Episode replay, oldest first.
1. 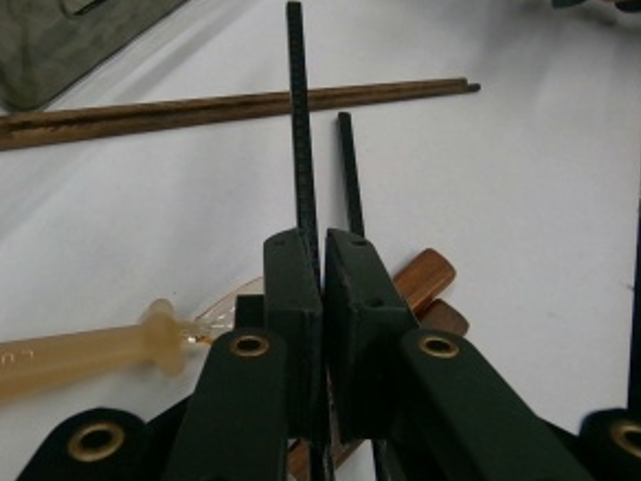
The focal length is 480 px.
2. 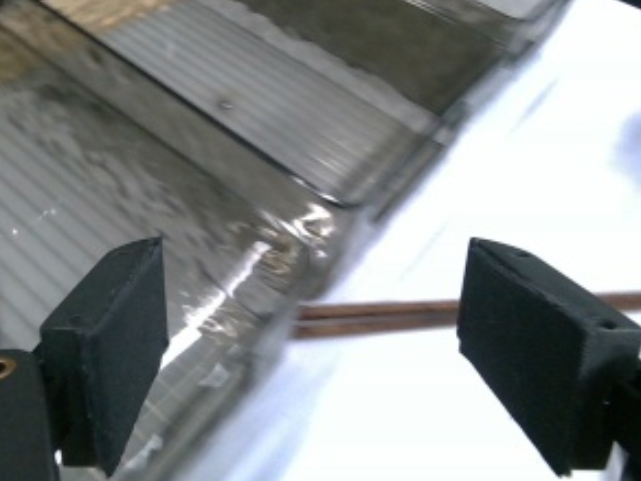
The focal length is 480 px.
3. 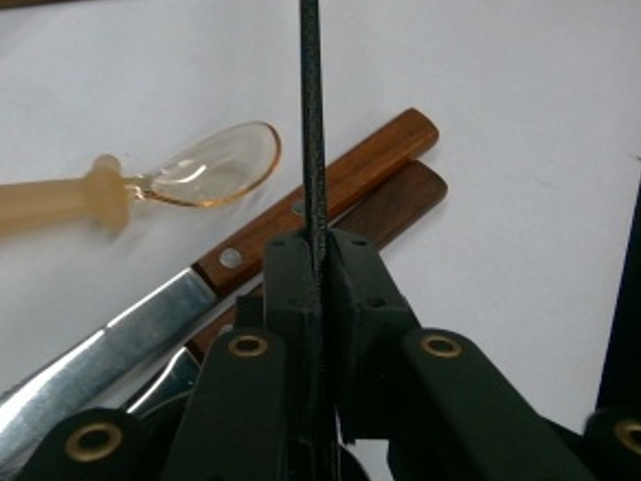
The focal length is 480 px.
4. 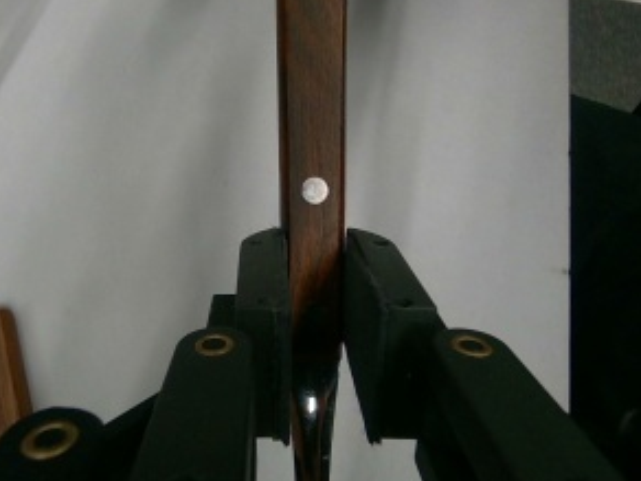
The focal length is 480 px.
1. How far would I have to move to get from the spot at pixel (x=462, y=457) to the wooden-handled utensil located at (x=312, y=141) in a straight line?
around 5.8 centimetres
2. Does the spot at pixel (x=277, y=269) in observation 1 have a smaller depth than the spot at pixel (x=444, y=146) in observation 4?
yes
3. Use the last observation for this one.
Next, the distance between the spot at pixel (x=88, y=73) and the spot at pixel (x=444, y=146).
around 15.3 centimetres
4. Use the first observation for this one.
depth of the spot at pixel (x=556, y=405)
around 18.3 centimetres
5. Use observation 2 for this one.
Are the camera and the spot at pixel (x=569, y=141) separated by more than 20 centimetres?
yes
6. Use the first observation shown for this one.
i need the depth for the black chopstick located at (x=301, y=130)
around 14.2 centimetres
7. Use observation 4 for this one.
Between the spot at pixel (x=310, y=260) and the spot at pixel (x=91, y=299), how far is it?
around 10.6 centimetres
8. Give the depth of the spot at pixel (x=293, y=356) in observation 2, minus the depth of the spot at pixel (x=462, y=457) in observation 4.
15.3 centimetres
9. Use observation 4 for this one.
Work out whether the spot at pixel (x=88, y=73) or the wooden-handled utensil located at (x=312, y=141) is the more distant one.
the spot at pixel (x=88, y=73)
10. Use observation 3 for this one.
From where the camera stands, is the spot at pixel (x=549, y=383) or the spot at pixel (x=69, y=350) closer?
the spot at pixel (x=69, y=350)
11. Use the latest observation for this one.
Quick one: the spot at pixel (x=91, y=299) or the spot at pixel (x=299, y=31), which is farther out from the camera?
the spot at pixel (x=91, y=299)
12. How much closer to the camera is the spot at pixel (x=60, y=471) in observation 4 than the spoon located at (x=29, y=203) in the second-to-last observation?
8.1 centimetres
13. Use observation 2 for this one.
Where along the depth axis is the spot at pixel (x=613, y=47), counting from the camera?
around 43.1 centimetres
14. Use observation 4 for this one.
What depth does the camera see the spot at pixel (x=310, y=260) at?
around 9.3 centimetres
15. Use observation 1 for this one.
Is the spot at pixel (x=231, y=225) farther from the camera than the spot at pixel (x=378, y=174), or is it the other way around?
the spot at pixel (x=378, y=174)
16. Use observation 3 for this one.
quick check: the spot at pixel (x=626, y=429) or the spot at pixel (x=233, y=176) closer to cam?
the spot at pixel (x=626, y=429)
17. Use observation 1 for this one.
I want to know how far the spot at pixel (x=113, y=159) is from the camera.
around 19.8 centimetres
